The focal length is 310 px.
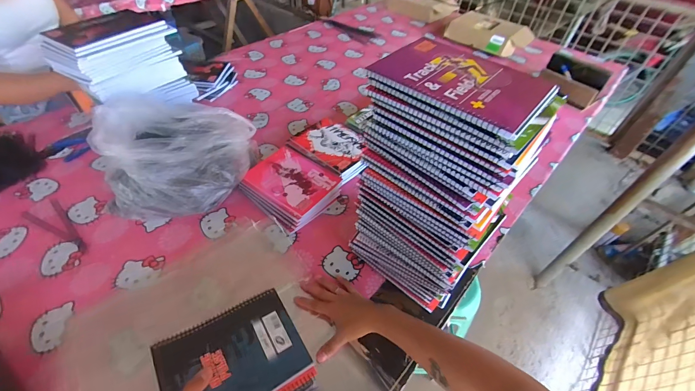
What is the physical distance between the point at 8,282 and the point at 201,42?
6.937 ft

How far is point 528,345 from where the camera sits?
150.0 cm

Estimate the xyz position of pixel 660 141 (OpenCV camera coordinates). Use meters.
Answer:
(1.595, -0.276, 1.587)

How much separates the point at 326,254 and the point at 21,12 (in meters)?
1.157

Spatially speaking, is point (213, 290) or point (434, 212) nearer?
point (434, 212)

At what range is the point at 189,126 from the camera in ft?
2.121

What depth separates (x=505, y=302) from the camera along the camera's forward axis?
1.580 m

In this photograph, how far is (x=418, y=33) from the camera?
1.498 metres

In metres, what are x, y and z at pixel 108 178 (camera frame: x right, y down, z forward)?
(-0.501, -0.035, 0.652)

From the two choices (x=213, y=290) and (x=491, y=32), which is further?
(x=491, y=32)

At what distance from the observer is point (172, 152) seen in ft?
2.115

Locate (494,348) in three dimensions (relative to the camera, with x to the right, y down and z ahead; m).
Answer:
(0.695, 0.720, 1.466)

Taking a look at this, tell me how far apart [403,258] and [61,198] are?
2.670 ft

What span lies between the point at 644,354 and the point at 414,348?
1323 mm

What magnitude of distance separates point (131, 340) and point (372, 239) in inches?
17.87

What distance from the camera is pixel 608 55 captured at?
5.029 feet

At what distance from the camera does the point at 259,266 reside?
640 mm

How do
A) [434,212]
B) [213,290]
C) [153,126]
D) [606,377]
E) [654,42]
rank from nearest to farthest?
[434,212]
[213,290]
[153,126]
[606,377]
[654,42]

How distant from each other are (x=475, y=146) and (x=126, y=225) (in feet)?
2.421

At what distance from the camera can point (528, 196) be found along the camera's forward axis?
0.823 m

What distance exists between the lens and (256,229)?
2.286ft

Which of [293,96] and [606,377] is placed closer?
[293,96]

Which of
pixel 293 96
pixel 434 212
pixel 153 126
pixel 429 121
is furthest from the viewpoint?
pixel 293 96
